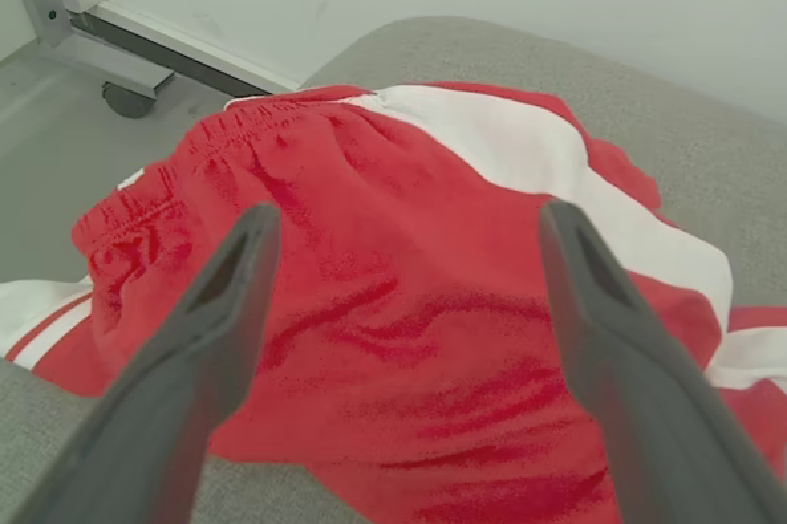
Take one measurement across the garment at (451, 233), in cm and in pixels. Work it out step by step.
Real size ≈ 16.1 cm
Edge pixels: (339, 495), (514, 90)
Apparent size = √((514 - 339)² + (495 - 90)²) = 441 px
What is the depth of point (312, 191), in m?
0.221
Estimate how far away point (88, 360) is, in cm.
23.6
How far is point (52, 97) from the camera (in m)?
0.871
